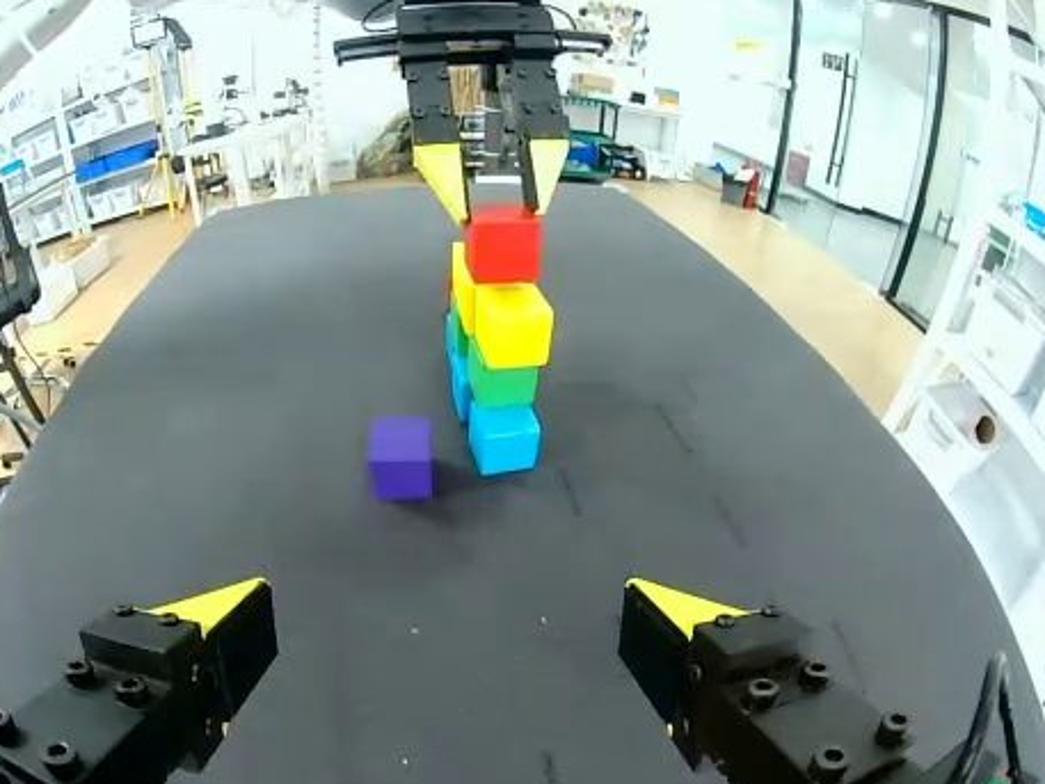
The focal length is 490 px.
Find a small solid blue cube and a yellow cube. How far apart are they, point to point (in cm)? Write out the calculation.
Small solid blue cube: pixel (504, 433), depth ≈ 24.1 cm
Yellow cube: pixel (513, 314), depth ≈ 21.4 cm
Gap across the image ≈ 5.4 cm
Depth gap = 24.1 − 21.4 = 2.7 cm
Total distance = √(gap across the image² + depth gap²) = √(5.4² + 2.7²) = 6.0 cm
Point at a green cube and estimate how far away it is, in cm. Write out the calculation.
Location: (492, 387)
Edges: (469, 372), (538, 372)
Size in pixels = 538 − 469 = 69 px
True size ≈ 3.4 cm
Depth = focal length × true size ÷ size in pixels = 490 × 3.4 ÷ 69 = 24.1 cm
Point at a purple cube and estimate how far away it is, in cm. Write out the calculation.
Location: (401, 440)
Edges: (401, 417), (401, 499)
Size in pixels = 499 − 417 = 82 px
True size ≈ 4.1 cm
Depth = focal length × true size ÷ size in pixels = 490 × 4.1 ÷ 82 = 24.5 cm
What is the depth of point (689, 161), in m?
4.221
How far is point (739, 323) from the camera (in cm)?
39.4
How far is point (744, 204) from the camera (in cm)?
368.6
